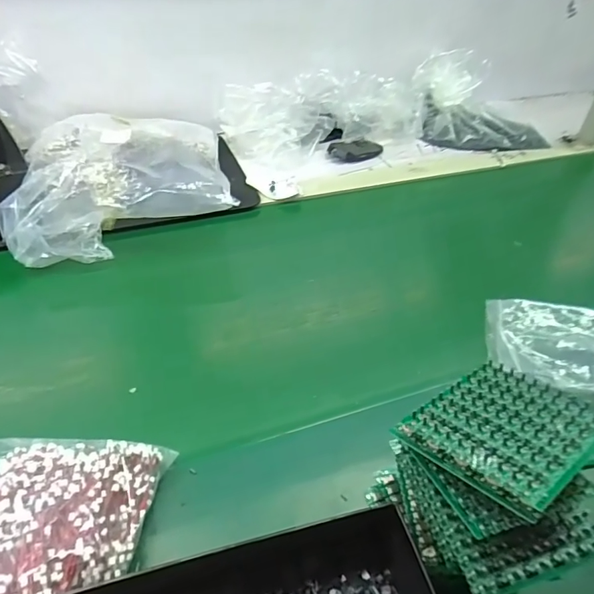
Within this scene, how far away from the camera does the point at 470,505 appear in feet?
0.830

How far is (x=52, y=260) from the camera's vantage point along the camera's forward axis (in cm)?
58.6

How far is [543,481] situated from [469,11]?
1.275m

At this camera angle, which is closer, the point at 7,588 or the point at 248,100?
the point at 7,588

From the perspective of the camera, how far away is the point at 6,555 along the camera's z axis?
297 millimetres

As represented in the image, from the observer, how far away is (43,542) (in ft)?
0.992

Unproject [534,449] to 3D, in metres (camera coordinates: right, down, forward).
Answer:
(0.125, 0.080, 0.244)

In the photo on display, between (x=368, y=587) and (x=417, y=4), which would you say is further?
(x=417, y=4)

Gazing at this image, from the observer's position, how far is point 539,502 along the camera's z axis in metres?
0.215

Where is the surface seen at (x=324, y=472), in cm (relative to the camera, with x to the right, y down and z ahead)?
(3.2, 20.8, 54.9)

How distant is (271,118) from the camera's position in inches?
32.95

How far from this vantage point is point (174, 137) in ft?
2.403

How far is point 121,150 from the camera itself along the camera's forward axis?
2.414ft

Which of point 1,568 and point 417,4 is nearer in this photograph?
point 1,568

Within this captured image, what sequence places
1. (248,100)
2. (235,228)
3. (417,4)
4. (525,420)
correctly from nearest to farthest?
(525,420), (235,228), (248,100), (417,4)

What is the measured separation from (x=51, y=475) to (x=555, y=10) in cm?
135.3

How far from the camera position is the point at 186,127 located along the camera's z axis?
0.819m

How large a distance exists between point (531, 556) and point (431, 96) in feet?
2.987

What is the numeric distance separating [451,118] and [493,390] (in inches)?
31.45

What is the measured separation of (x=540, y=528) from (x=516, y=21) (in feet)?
4.099

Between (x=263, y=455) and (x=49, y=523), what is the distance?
11.55 inches

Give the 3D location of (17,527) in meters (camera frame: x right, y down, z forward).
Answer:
(-0.184, 0.151, 0.305)

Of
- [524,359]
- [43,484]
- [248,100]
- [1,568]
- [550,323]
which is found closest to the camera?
[1,568]
